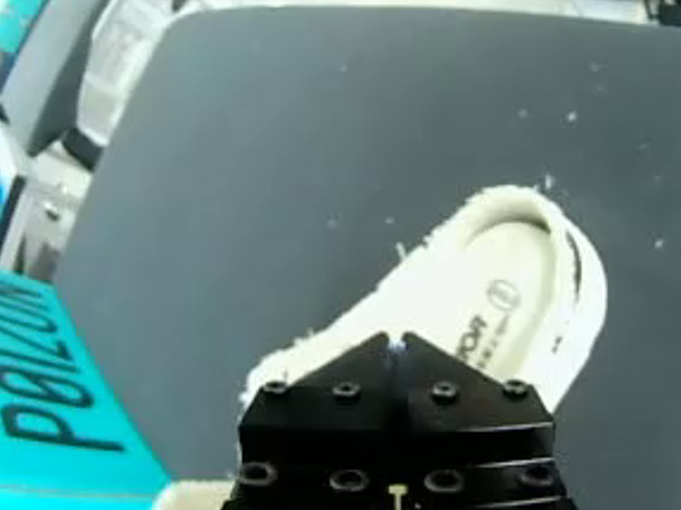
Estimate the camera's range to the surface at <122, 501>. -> 30.6 cm
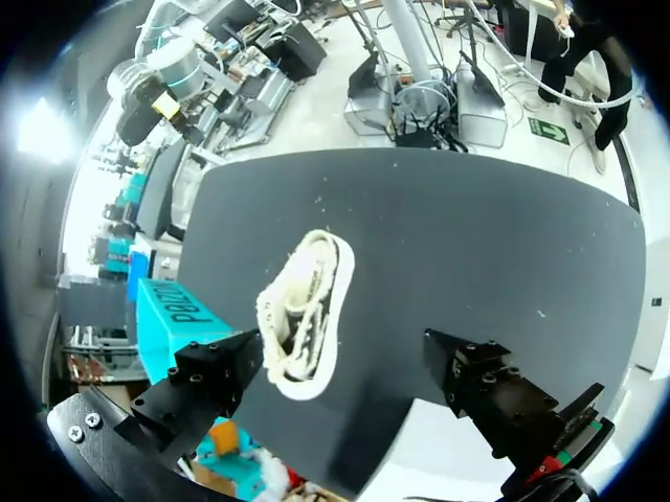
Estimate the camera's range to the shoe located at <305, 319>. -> 26.7 cm
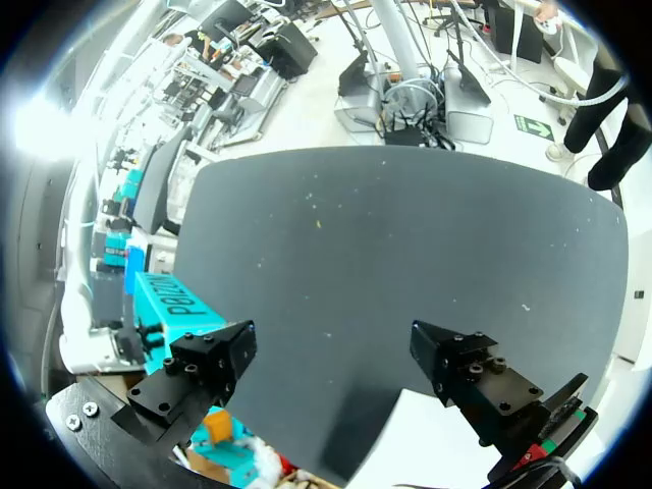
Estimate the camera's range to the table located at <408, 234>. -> 28.6 cm
